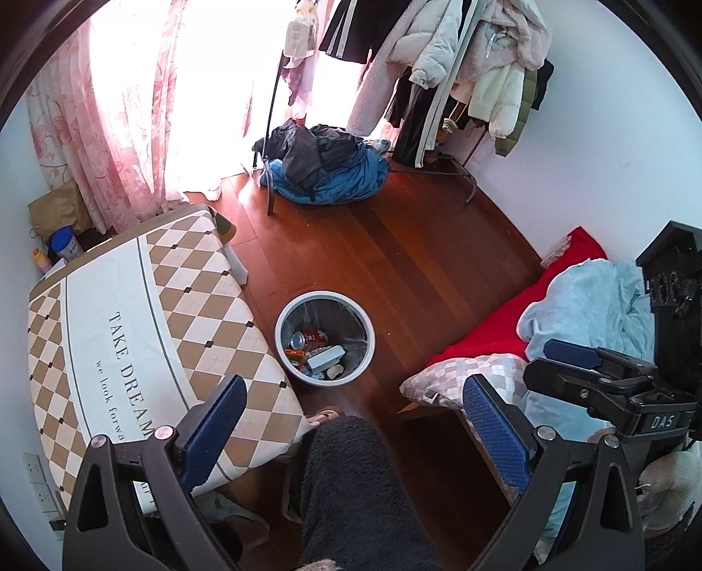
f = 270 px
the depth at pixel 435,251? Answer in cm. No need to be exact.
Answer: 134 cm
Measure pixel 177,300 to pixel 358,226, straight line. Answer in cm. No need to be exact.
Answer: 98 cm
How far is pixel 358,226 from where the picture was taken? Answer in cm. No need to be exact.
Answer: 127 cm
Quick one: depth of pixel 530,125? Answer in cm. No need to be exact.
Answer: 117 cm
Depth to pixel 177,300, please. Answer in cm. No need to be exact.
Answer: 43 cm
